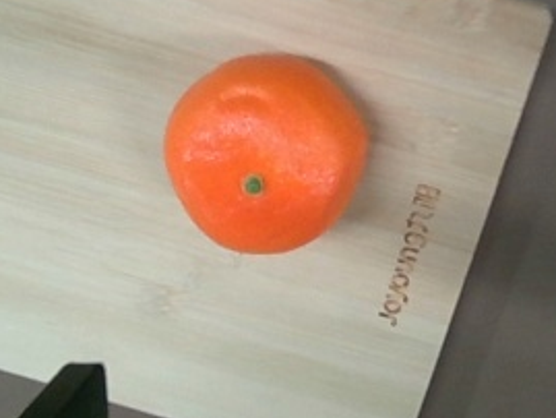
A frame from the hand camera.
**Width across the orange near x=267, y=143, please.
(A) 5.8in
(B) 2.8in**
(B)

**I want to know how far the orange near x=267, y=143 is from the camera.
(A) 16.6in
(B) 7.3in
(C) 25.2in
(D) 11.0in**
(D)

